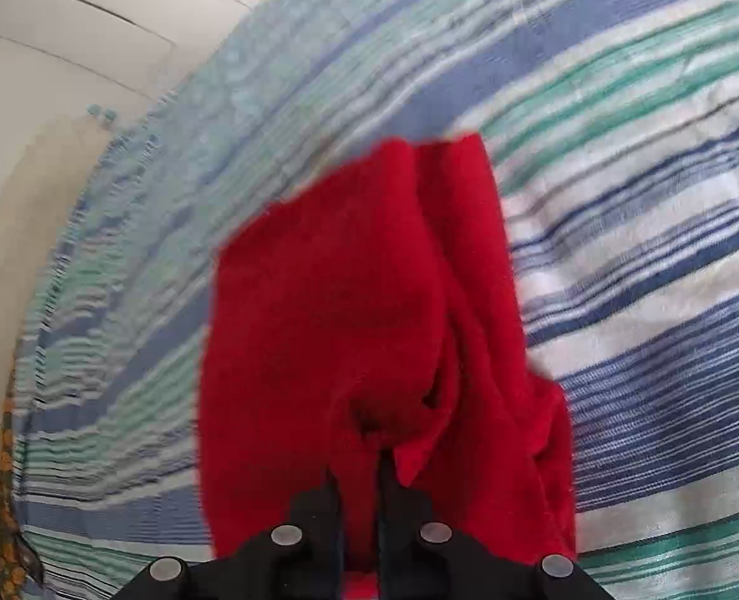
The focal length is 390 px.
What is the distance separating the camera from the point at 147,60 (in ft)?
5.036

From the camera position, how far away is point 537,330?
141 millimetres

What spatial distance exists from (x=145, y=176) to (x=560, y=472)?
1.119m

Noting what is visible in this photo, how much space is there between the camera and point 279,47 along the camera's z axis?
0.556m

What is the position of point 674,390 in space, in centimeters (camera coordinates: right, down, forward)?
(10.4, 2.6, 10.0)

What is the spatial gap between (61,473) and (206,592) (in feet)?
2.461

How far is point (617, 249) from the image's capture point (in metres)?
0.130

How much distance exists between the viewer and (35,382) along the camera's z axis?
61.9cm

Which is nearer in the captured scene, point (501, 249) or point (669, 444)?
point (669, 444)

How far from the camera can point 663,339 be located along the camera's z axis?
109mm

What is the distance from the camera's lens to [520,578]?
6.0 centimetres

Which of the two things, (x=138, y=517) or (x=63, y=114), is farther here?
(x=63, y=114)

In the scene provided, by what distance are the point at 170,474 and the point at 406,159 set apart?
1.119 feet

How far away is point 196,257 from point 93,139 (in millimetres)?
1299

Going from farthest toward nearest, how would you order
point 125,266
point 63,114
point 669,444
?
point 63,114
point 125,266
point 669,444

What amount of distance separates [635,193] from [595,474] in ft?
0.365

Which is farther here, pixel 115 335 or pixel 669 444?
pixel 115 335

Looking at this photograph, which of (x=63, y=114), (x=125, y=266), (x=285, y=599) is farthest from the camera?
(x=63, y=114)

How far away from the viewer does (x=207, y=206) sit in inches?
18.29

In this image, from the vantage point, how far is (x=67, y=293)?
0.731 m

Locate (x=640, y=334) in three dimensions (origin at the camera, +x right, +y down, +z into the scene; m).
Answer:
(0.097, 0.008, 0.116)

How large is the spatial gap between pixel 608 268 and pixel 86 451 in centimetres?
75.6

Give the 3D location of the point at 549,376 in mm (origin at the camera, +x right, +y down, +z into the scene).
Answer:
(67, 27, 132)
